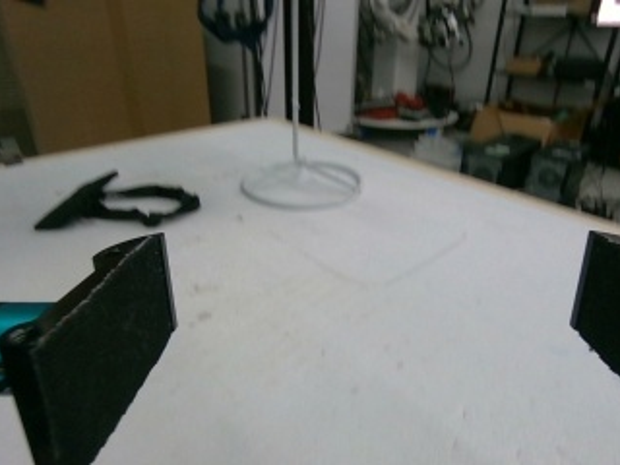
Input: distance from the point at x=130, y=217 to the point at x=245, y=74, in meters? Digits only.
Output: 1.877
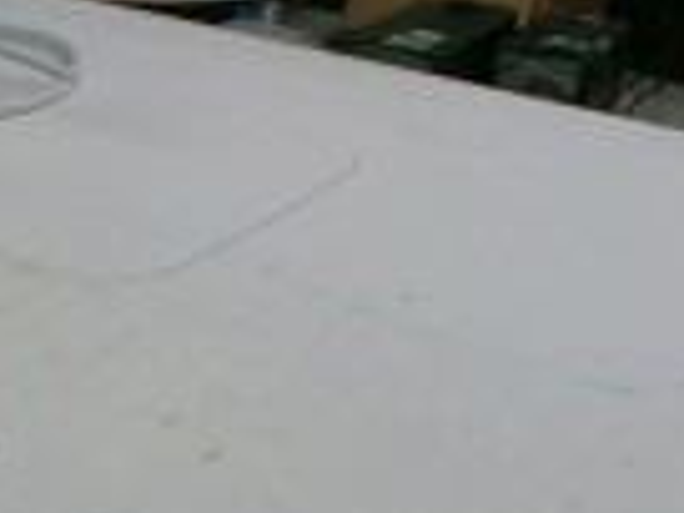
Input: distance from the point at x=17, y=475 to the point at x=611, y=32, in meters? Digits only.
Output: 1.828
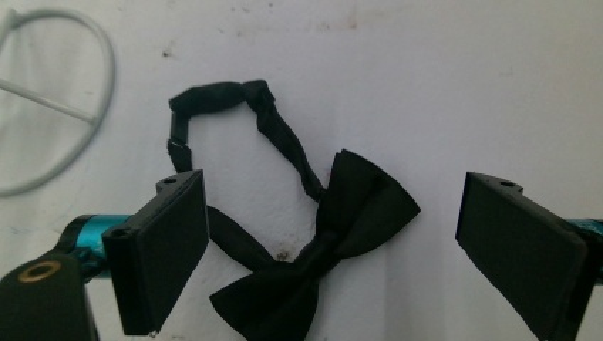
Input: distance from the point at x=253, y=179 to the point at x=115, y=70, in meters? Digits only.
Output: 0.126
